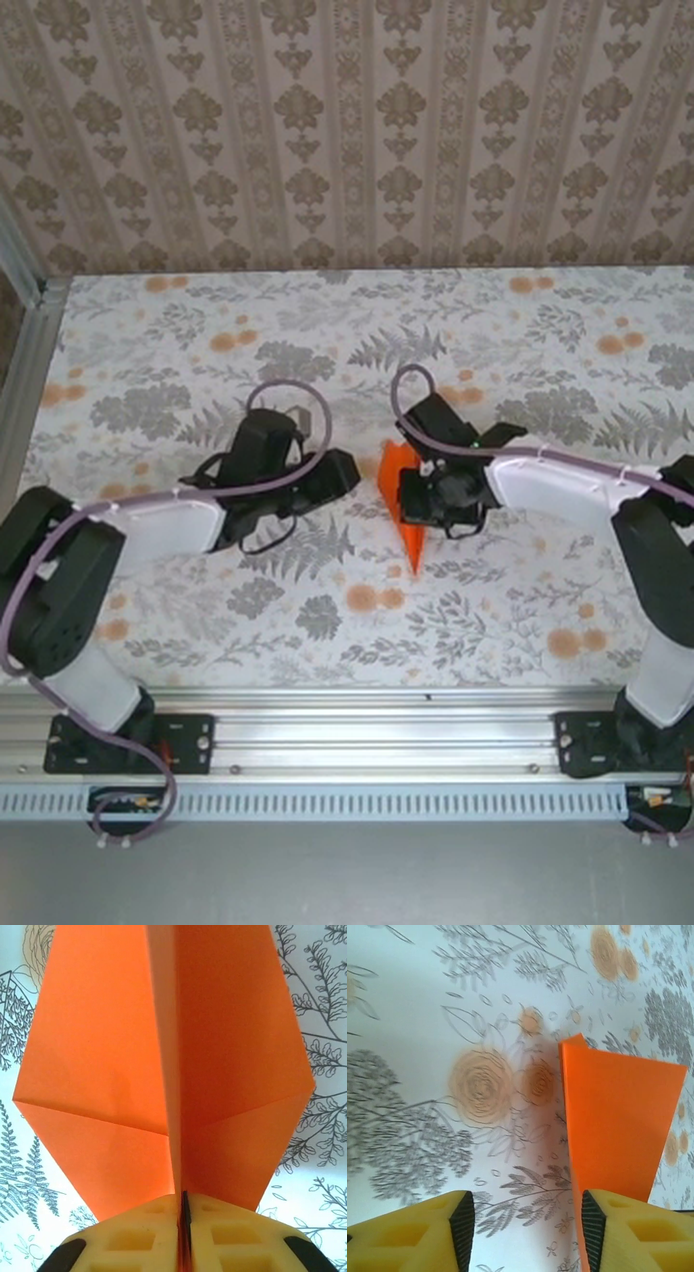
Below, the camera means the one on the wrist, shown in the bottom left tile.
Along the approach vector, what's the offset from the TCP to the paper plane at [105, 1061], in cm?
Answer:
0.8 cm.
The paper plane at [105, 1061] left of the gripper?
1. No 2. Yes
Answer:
2
